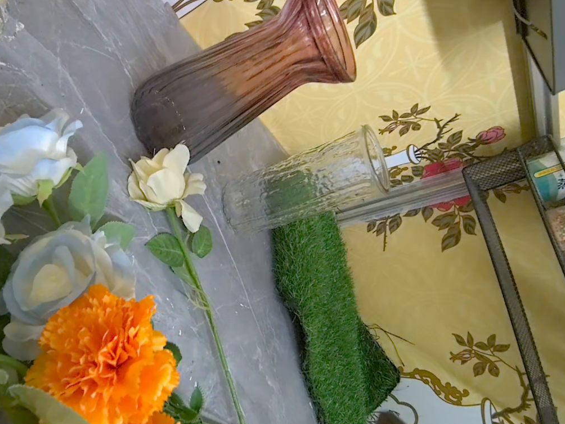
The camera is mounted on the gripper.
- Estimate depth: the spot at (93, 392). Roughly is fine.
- 6 in
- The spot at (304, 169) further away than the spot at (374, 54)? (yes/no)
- no
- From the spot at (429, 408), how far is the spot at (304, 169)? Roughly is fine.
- 21 in
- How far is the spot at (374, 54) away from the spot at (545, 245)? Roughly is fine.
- 18 in
